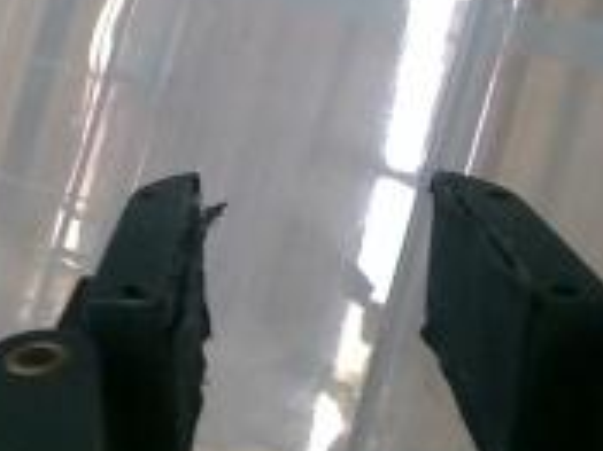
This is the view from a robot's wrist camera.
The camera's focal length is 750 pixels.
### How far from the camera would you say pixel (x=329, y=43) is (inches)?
I'd say 12.1 in.

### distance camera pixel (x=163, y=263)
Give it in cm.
Estimated at 8.2 cm.

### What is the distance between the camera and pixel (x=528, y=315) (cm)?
7.8 cm or so.

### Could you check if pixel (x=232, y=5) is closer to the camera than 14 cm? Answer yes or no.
no

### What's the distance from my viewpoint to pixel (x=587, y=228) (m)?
0.285 m or so.

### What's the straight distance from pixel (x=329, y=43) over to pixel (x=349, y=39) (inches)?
0.3 in

